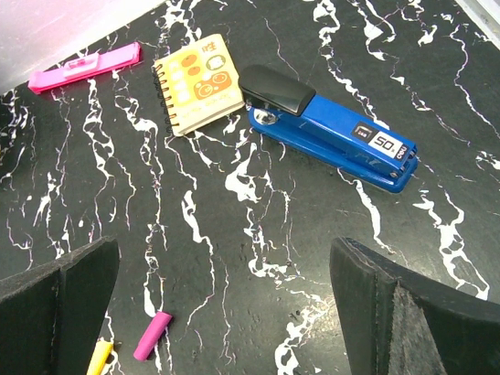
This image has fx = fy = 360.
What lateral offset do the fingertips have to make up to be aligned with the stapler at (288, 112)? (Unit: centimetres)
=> It's 4.4 cm to the right.
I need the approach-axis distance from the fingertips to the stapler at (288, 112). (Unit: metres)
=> About 0.140 m along the axis.
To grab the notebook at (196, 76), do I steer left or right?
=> Confirmed: left.
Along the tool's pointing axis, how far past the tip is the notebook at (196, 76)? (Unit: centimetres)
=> 25.5 cm in the pointing direction.
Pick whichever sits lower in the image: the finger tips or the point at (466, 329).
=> In the image, the point at (466, 329) appears lower than the finger tips.
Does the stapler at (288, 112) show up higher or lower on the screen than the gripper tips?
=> In the photo, the stapler at (288, 112) appears higher than the gripper tips.
